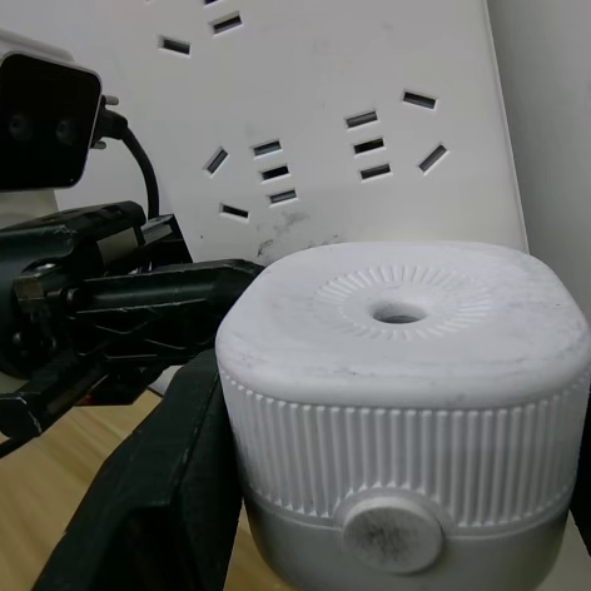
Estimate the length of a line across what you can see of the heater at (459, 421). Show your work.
Real span ≈ 5.0 cm
Opposite edges: (229, 421), (584, 421)
Span in the image = 584 − 229 = 355 px
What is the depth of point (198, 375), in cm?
7.9
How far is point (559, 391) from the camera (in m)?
0.062
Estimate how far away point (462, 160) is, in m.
0.111
